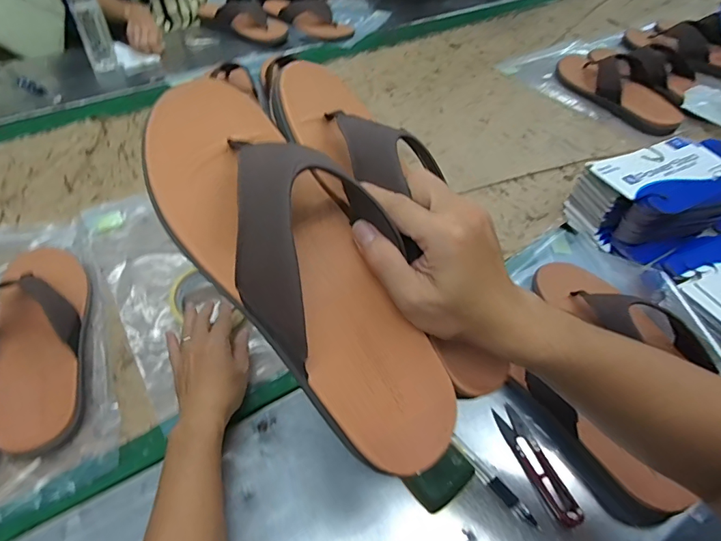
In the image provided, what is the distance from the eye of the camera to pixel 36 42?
105.7 cm

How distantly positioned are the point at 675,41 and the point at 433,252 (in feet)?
4.062

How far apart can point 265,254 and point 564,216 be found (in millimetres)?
616

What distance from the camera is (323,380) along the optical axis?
0.247 meters

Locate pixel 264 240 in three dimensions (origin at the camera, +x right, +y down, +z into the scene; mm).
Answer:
(-52, -16, 217)

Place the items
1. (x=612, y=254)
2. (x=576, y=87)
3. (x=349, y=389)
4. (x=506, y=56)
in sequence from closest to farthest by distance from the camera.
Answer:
1. (x=349, y=389)
2. (x=612, y=254)
3. (x=576, y=87)
4. (x=506, y=56)

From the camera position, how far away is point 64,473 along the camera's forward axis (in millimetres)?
382

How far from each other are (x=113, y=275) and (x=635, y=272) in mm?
703

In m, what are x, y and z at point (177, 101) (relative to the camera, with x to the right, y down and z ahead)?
(-0.123, -0.113, 0.267)

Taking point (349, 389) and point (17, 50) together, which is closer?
point (349, 389)

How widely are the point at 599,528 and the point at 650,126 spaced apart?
79.1 cm

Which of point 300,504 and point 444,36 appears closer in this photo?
point 300,504

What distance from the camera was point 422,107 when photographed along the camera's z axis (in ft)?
2.996

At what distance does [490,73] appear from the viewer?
103.9 cm

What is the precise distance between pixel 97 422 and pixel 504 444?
0.437 m

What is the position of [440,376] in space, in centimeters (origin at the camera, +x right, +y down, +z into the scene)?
(5.2, 7.1, 28.7)

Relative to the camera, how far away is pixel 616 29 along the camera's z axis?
4.131ft

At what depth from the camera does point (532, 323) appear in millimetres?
284

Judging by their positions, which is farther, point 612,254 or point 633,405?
point 612,254

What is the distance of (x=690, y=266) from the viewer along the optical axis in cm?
57.1

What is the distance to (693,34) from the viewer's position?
109.5 cm

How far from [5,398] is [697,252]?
0.852m

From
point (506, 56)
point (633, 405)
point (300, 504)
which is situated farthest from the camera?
point (506, 56)
